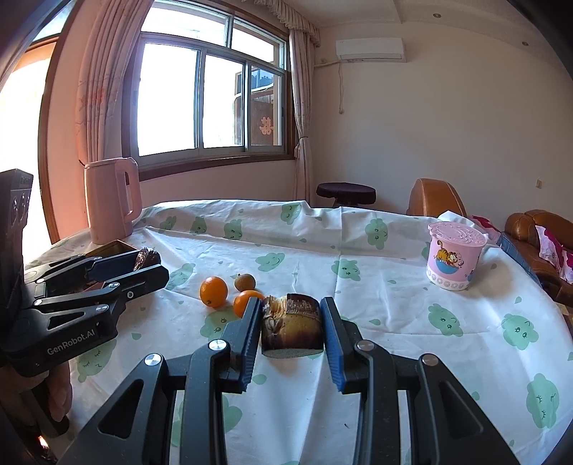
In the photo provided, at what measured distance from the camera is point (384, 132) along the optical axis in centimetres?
198.3

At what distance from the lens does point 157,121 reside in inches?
42.73

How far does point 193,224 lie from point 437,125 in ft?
7.956

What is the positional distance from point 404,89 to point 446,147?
2.497 ft

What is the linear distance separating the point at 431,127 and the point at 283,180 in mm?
1739

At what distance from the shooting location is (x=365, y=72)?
5.858ft

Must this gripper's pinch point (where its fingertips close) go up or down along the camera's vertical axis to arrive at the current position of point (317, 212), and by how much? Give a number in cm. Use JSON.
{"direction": "up", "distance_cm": 10.6}

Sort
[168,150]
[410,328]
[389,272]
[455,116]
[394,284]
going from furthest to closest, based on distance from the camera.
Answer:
[455,116], [168,150], [389,272], [394,284], [410,328]

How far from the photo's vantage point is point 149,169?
3.591 ft

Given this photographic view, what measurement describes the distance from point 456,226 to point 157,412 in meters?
0.408

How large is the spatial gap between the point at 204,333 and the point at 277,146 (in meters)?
2.270

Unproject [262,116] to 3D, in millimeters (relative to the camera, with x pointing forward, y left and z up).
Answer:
(1944, 271, 1323)

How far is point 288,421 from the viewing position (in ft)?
0.413

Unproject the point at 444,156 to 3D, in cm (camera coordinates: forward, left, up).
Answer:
(172.0, -161.5, 93.1)

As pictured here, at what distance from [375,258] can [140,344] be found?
37.1cm

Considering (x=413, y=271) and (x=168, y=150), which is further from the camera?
(x=168, y=150)

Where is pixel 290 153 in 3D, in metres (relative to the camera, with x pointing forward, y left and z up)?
(2.292, -0.014, 1.032)

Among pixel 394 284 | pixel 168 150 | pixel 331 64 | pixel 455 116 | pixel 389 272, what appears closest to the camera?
pixel 394 284

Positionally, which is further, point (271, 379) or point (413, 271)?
point (413, 271)

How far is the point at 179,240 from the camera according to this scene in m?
0.431

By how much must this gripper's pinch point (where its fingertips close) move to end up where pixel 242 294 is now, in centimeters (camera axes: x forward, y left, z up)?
(10.4, 5.1, -1.7)

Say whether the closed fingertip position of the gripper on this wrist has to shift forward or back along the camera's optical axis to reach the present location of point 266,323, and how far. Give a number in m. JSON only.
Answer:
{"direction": "back", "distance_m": 0.029}

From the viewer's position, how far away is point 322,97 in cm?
215.6

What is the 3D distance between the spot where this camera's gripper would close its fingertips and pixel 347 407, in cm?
10.1

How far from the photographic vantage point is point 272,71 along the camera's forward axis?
1.747m

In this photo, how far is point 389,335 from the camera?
20.5 centimetres
